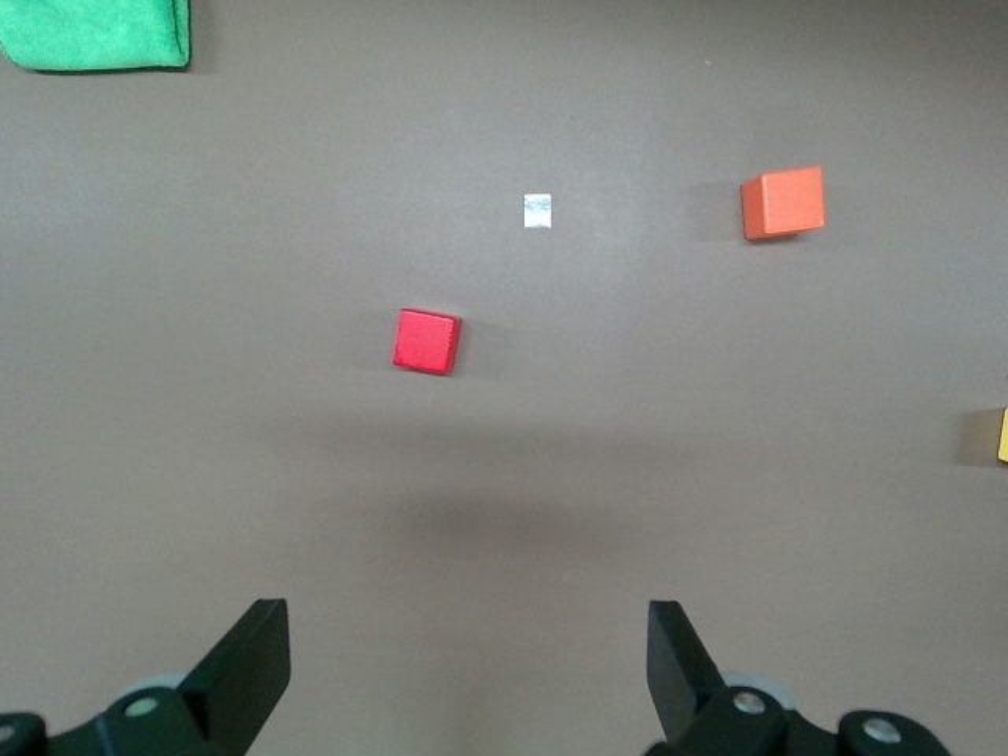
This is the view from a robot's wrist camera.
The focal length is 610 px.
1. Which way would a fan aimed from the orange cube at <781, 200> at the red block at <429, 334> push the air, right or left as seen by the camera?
left
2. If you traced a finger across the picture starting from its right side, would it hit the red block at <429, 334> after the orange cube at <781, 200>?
yes
